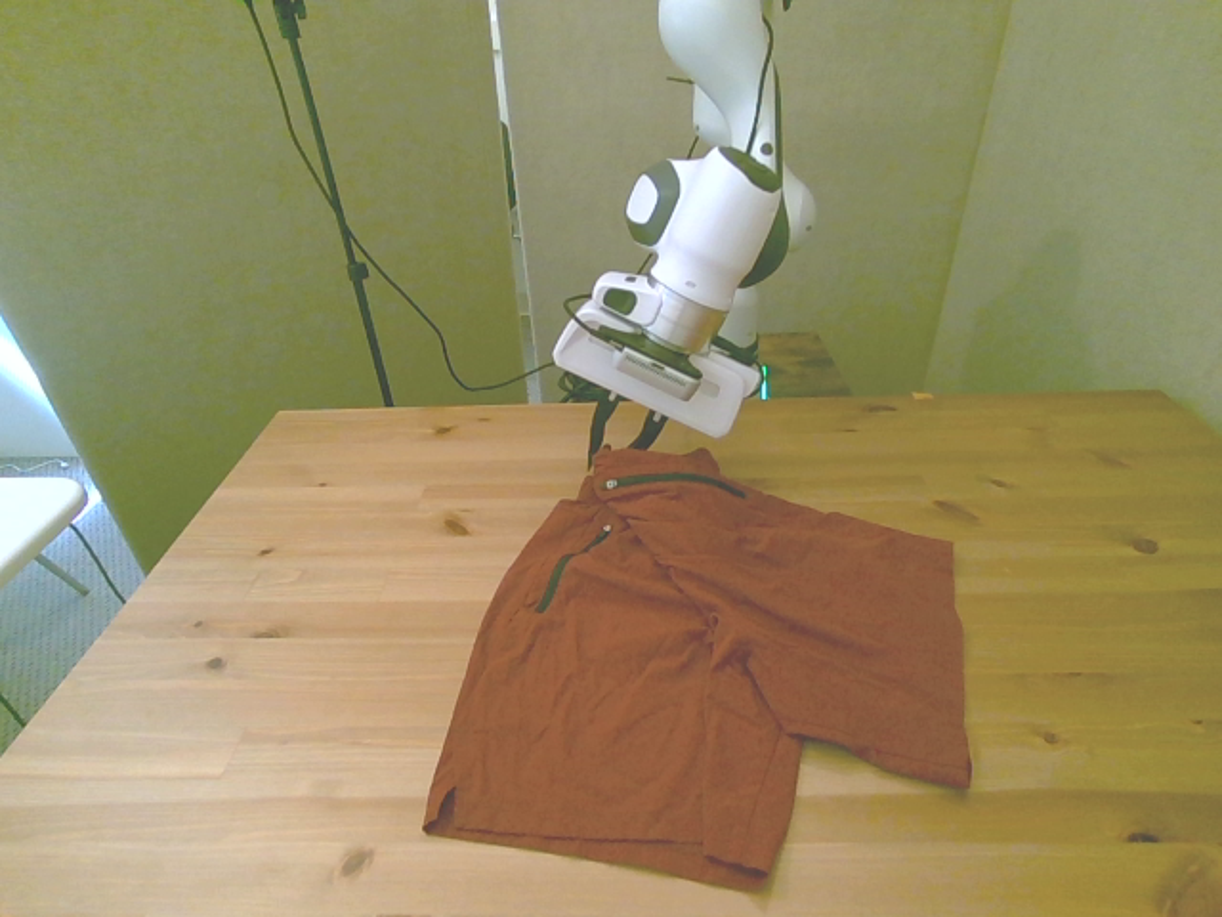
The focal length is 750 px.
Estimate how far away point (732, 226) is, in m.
0.667
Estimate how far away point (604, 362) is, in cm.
76.1
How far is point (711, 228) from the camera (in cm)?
67.0
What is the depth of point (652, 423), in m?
0.789
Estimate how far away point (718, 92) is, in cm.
82.4
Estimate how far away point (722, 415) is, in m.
0.767
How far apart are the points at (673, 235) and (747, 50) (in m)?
0.248
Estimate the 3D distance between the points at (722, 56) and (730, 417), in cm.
37.9
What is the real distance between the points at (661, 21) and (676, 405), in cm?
41.1
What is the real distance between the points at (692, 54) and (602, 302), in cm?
30.4
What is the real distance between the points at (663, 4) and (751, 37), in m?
0.099
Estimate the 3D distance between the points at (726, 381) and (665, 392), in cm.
6.3
